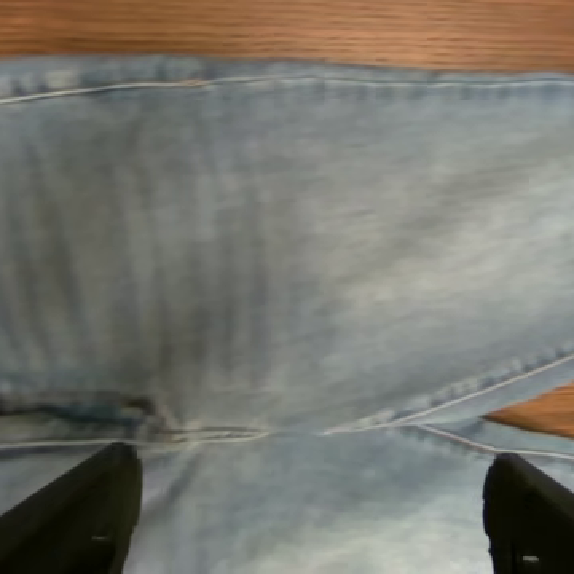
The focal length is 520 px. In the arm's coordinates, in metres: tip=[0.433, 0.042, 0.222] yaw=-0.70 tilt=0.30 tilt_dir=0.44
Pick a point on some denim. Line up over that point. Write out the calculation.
Denim: at (246, 265)
Where the gripper would land: (267, 275)
Offset right in the picture ≈ -0.013 m
Offset up in the picture ≈ 0.006 m
Picture right, in the arm's axes = (cos(yaw), sin(yaw)) = (cos(-0.70), sin(-0.70)) = (0.765, -0.644)
Picture up, in the arm's axes = (-sin(yaw), cos(yaw)) = (0.644, 0.765)
Move = offset right · picture right + offset up · picture up = -0.013 · (0.765, -0.644) + 0.006 · (0.644, 0.765) = (-0.006, 0.013) m
New position = tip + move = (0.433, 0.042) + (-0.006, 0.013) = (0.427, 0.055) m
Length of the move = √((-0.006)² + 0.013²) = 0.014 m
Lined up before moving (within 0.02 m)? 0.014 < 0.02, so yes
